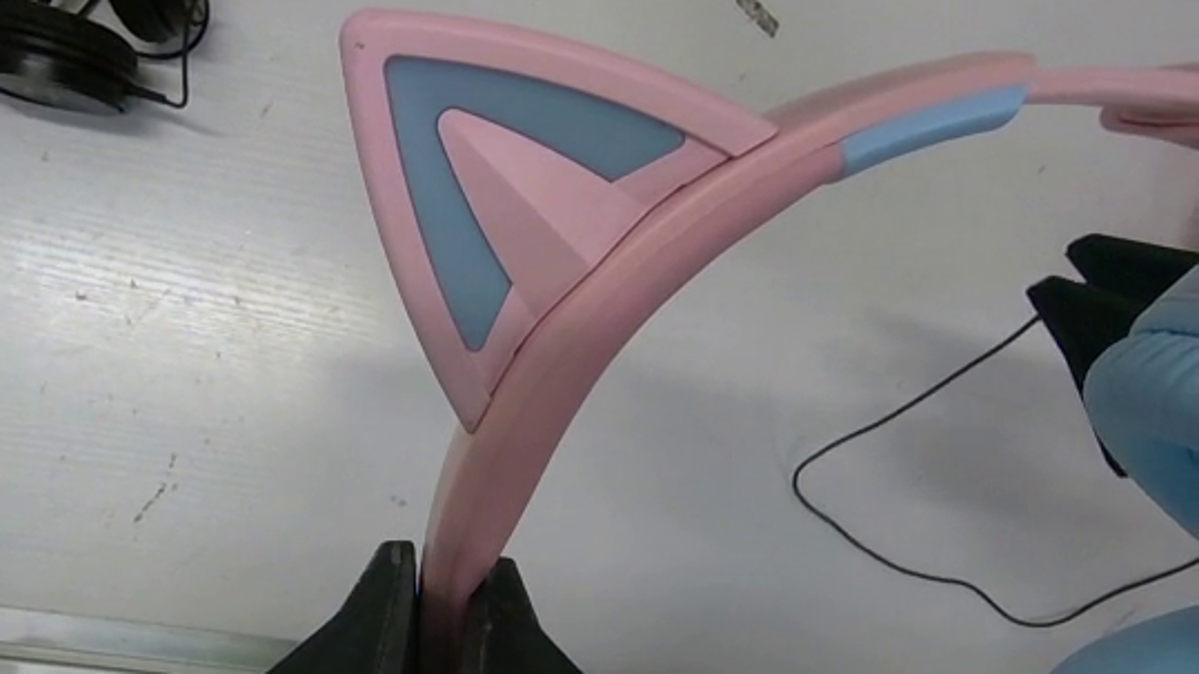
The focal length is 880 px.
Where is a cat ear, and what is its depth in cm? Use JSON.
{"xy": [519, 150], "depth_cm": 11.1}
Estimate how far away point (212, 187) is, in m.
0.441
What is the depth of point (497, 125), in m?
0.110
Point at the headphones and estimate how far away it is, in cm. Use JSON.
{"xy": [45, 54], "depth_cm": 36.9}
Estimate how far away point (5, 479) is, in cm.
43.5
